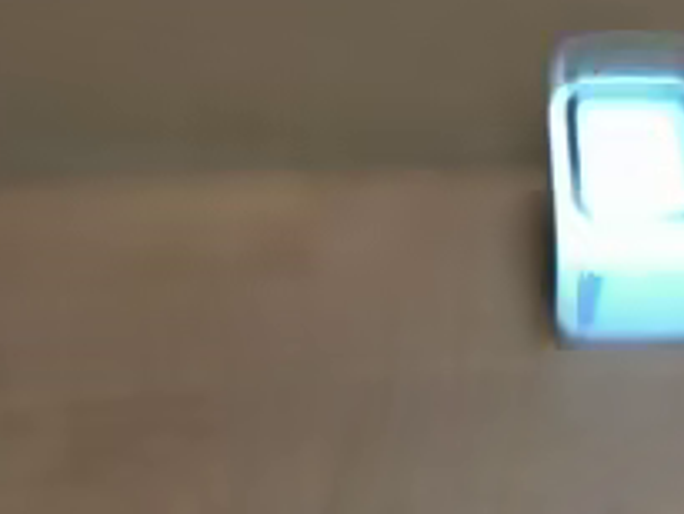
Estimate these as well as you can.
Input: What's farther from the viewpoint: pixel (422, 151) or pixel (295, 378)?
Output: Pixel (422, 151) is further.
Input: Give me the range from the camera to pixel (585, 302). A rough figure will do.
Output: Close to 54 cm.
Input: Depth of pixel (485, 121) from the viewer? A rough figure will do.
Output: That's 66 cm.
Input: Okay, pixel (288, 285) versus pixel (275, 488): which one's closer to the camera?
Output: Pixel (275, 488), it seems.
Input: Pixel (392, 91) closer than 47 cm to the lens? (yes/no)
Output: no
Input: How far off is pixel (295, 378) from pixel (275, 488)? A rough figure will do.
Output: The distance is about 7 cm.
